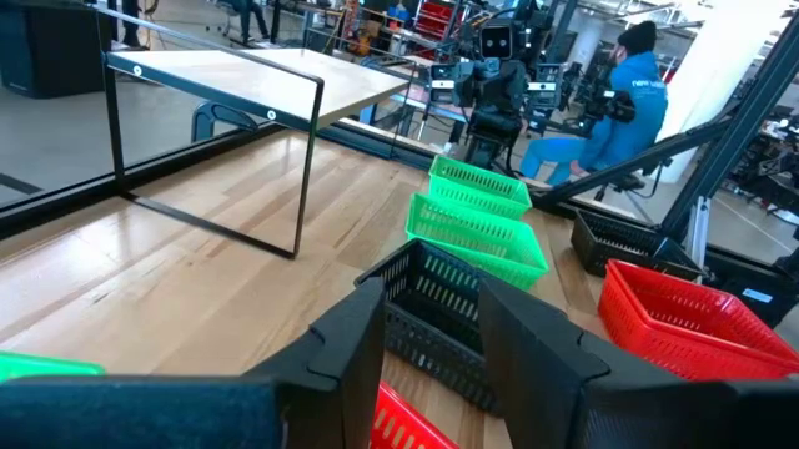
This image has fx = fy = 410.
> Sorting the image centre and the red basket at [656, 329] by x descending, which comes first, the centre or the object?
The object.
> If a spotlight crossed the photo starting at the right edge, would it light the red basket at [656, 329] after or before lighting the centre?
Before.
